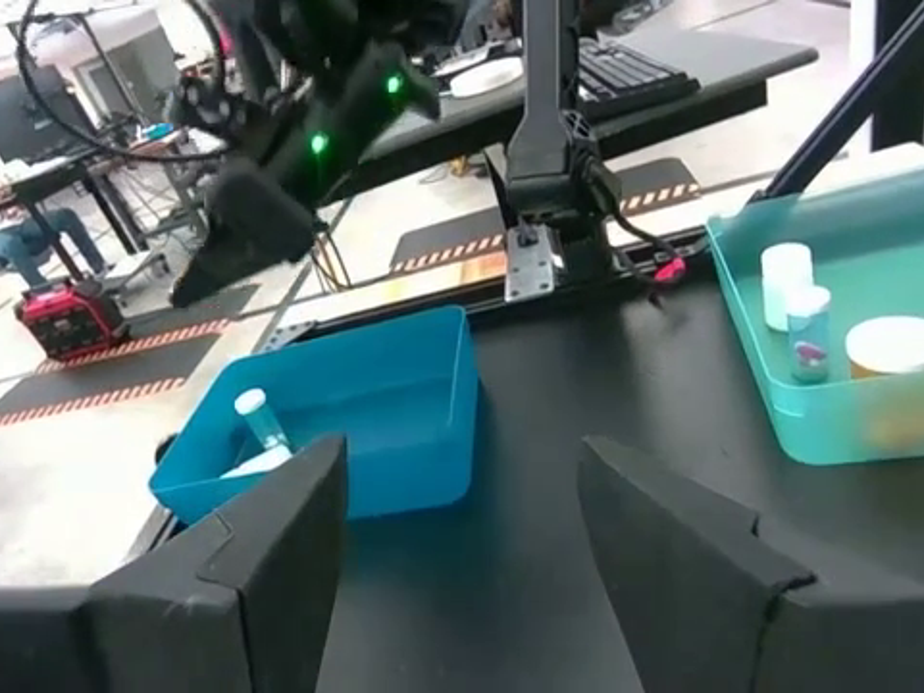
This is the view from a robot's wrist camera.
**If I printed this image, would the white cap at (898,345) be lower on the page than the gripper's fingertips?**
No.

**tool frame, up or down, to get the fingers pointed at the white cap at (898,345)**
Down.

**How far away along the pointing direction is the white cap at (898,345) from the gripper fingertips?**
22.5 centimetres.

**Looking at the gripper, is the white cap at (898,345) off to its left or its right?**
Right.

